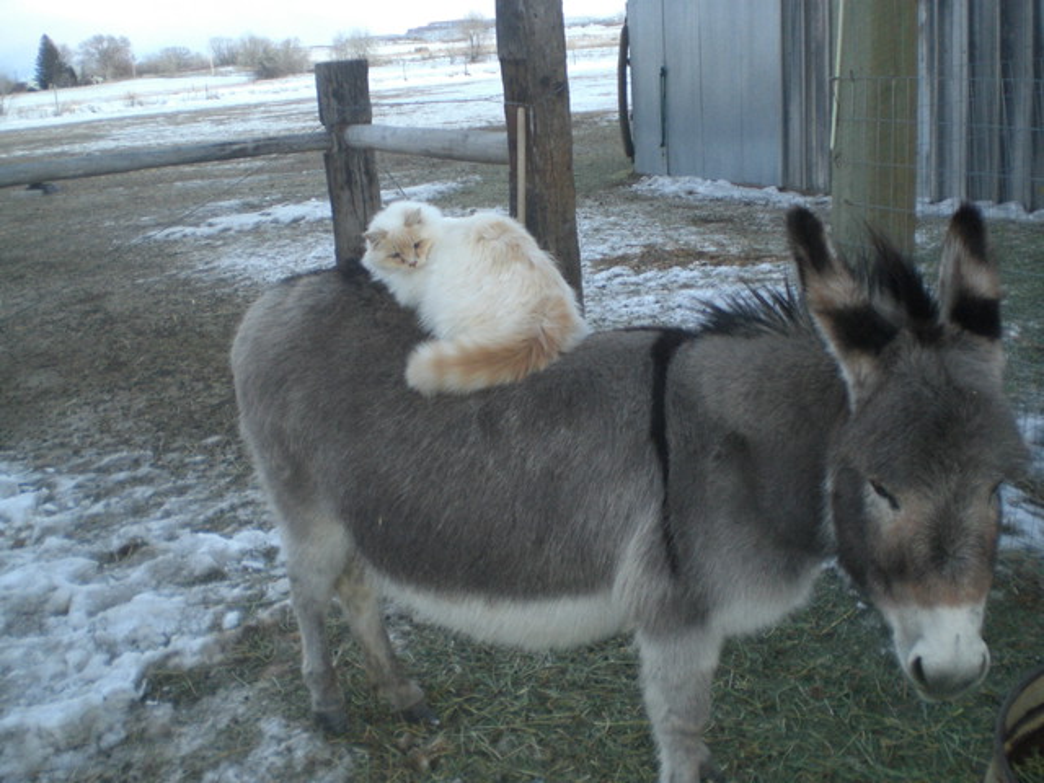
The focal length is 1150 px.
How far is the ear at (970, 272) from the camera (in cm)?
166.0
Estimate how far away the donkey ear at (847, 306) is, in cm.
162.0
